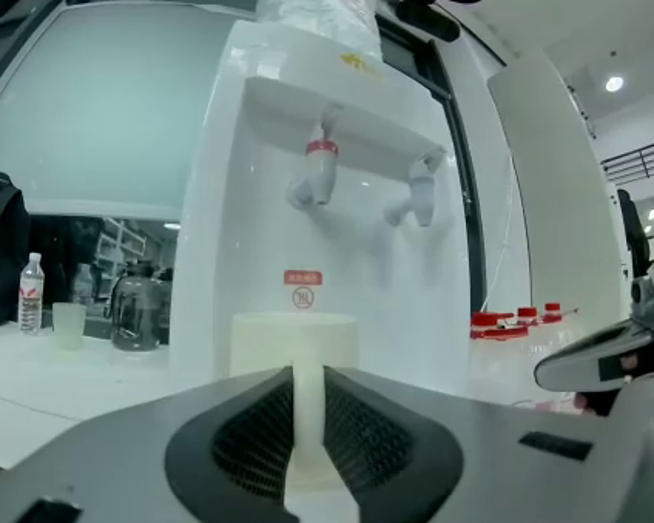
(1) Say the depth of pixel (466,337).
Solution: ~0.248 meters
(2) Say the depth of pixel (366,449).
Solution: ~0.074 meters
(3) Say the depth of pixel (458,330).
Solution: ~0.244 meters
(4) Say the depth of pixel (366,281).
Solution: ~0.222 meters
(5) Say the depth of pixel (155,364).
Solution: ~0.388 meters
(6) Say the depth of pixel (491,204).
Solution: ~1.141 meters
